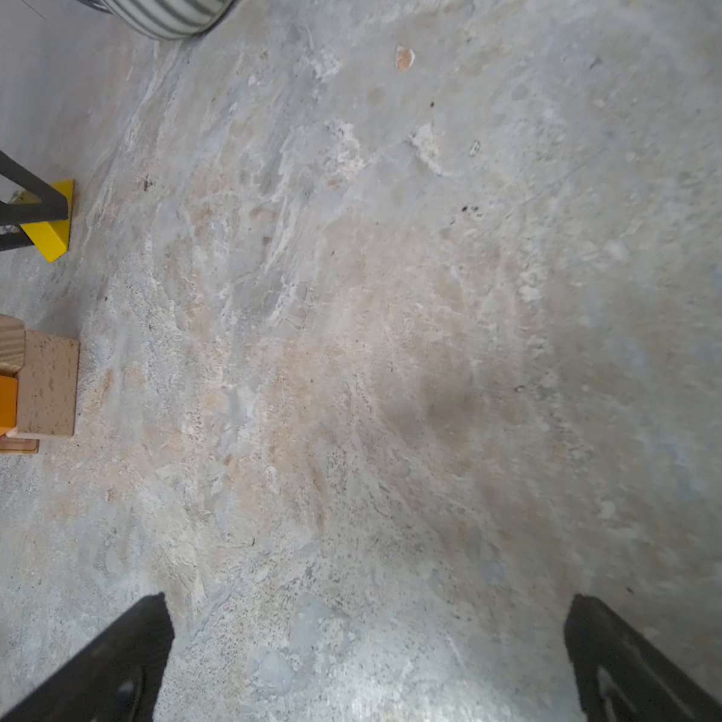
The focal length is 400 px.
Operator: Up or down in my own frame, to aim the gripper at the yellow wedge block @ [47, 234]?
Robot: up
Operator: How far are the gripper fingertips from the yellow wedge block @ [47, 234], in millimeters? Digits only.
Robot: 342
